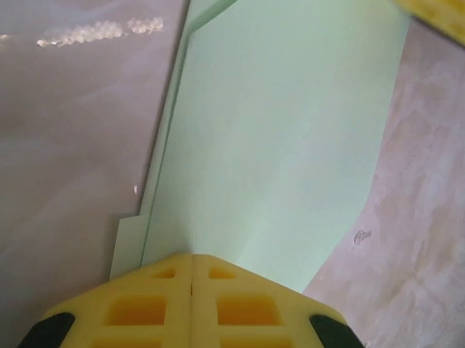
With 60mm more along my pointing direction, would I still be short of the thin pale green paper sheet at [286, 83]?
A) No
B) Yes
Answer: A
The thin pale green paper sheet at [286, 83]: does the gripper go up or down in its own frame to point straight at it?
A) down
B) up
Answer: B
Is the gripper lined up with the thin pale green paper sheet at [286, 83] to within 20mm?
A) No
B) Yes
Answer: A
